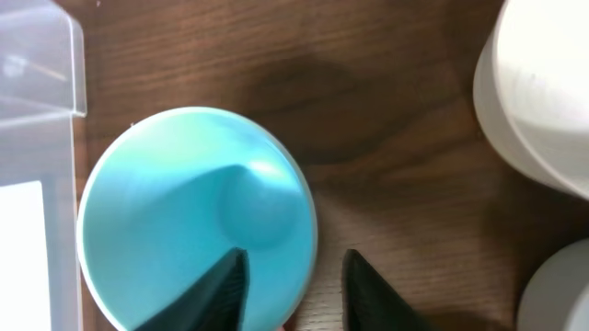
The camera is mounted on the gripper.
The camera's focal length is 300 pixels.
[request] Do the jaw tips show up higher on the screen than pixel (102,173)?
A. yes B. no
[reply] B
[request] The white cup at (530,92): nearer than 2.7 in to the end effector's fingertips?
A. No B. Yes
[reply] A
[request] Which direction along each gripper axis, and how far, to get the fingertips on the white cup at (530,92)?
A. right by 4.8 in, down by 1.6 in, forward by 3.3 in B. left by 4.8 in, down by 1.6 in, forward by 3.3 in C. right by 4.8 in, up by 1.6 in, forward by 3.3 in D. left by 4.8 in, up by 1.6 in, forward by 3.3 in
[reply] C
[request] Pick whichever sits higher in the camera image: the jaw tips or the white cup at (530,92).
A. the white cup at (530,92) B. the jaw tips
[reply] A
